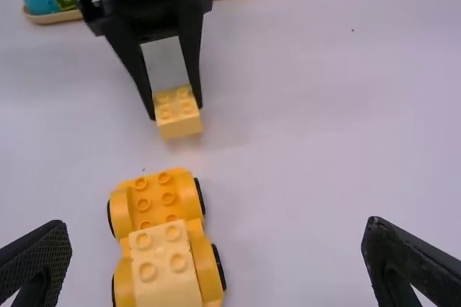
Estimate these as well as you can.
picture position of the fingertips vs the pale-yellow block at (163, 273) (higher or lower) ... higher
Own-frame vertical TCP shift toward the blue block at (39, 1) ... up
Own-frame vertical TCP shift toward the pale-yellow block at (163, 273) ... down
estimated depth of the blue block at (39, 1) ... 37 centimetres
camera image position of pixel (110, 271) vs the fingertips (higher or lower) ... lower
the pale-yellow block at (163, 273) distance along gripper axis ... 4 centimetres
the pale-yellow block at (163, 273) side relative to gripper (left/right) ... left
